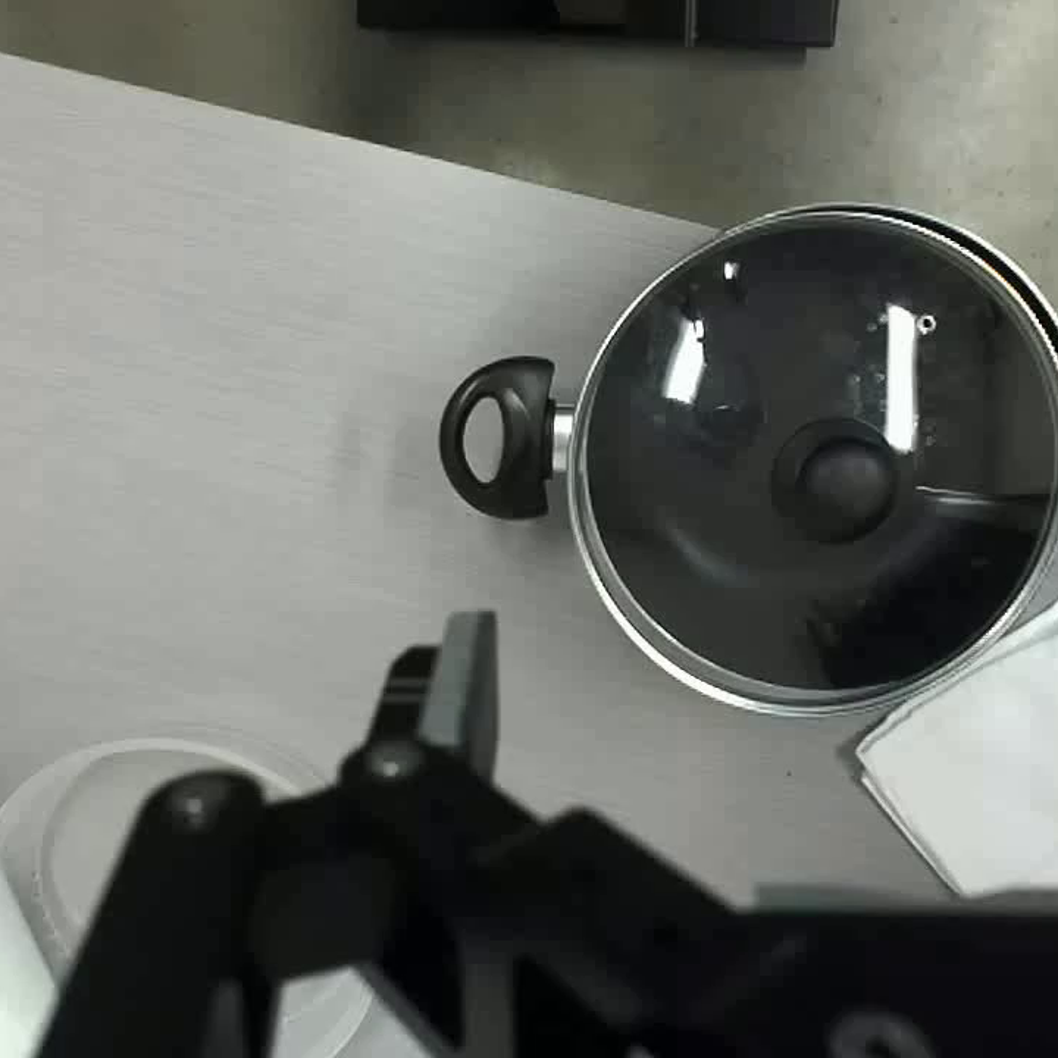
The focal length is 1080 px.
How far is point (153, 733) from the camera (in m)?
0.70
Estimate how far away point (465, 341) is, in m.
0.63
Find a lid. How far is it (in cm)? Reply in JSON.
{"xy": [731, 573], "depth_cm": 61.6}
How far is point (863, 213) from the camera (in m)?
0.51
